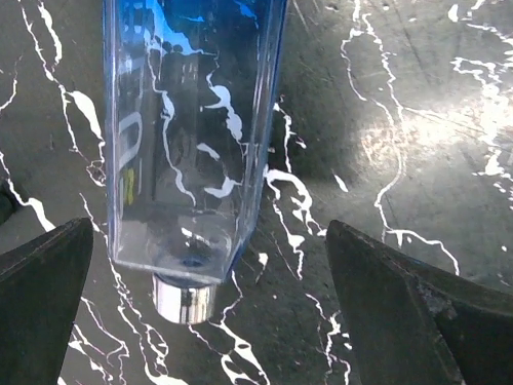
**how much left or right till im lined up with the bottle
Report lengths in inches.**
0.3 inches left.

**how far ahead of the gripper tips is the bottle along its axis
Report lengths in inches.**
~3.7 inches.

